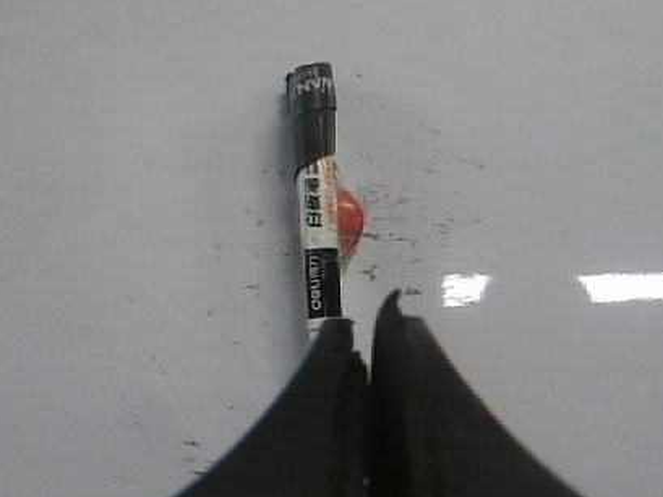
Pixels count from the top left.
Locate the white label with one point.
column 320, row 190
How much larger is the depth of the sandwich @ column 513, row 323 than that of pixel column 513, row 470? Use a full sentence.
I don't see any sandwich in this image.
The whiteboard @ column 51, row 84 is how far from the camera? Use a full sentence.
The whiteboard @ column 51, row 84 has a depth from the camera of 0.366 meters.
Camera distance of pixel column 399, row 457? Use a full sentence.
In this image, the depth of pixel column 399, row 457 is roughly 0.093 meters.
